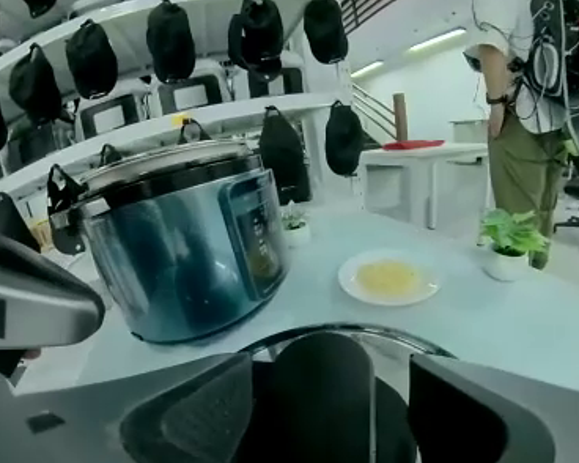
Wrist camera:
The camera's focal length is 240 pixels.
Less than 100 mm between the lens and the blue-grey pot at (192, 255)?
No
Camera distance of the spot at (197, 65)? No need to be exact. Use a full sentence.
From the lens, the spot at (197, 65) is about 806 mm away.
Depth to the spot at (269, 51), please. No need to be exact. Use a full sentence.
Along the camera's viewing axis, the spot at (269, 51) is 667 mm out.
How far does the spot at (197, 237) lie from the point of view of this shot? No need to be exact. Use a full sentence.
The spot at (197, 237) lies at roughly 221 mm from the camera.
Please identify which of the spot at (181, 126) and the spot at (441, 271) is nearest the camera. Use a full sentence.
Between the spot at (441, 271) and the spot at (181, 126), the nearer to the camera turns out to be the spot at (441, 271).
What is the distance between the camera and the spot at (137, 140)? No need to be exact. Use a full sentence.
In camera coordinates, the spot at (137, 140) has a depth of 681 mm.
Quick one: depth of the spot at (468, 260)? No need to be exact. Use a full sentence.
The estimated depth of the spot at (468, 260) from the camera is 305 mm.
